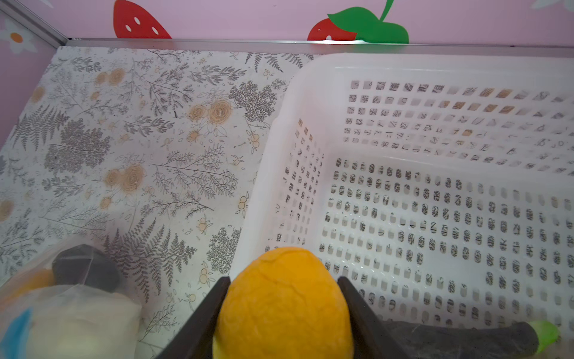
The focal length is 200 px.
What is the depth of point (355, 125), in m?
0.209
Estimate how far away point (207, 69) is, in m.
0.349
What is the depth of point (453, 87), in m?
0.151
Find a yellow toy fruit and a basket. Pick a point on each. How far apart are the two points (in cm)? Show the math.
Yellow toy fruit: pixel (284, 314), depth: about 6.7 cm
Basket: pixel (415, 176), depth: about 22.6 cm
Gap in the image plane: about 15.4 cm
Depth gap = 22.6 - 6.7 = 15.9 cm
Total distance = sqrt(gap in the image plane^2 + depth gap^2) = sqrt(15.4^2 + 15.9^2) = 22.1 cm
